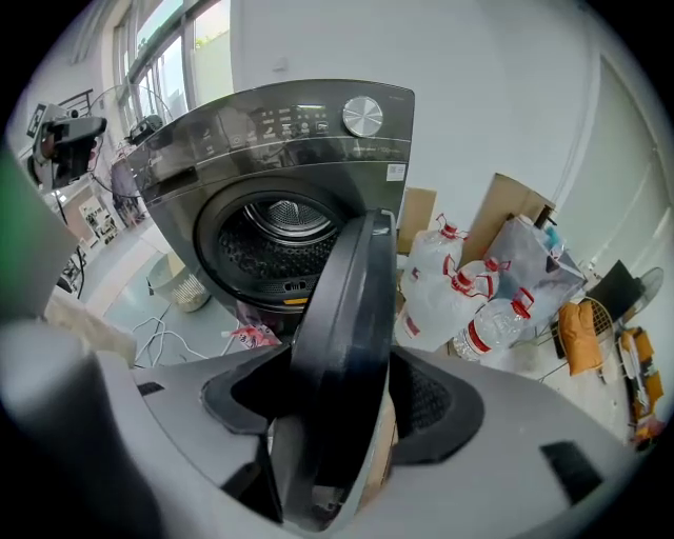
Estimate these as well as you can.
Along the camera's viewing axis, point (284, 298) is twenty-one inches out.
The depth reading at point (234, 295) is nineteen inches.
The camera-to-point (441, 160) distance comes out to twenty-nine inches.
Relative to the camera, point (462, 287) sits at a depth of eighteen inches.
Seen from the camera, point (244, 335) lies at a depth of twenty-one inches.
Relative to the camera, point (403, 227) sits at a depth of forty-one inches.
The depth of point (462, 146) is twenty-five inches.
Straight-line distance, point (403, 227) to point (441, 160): twenty inches.
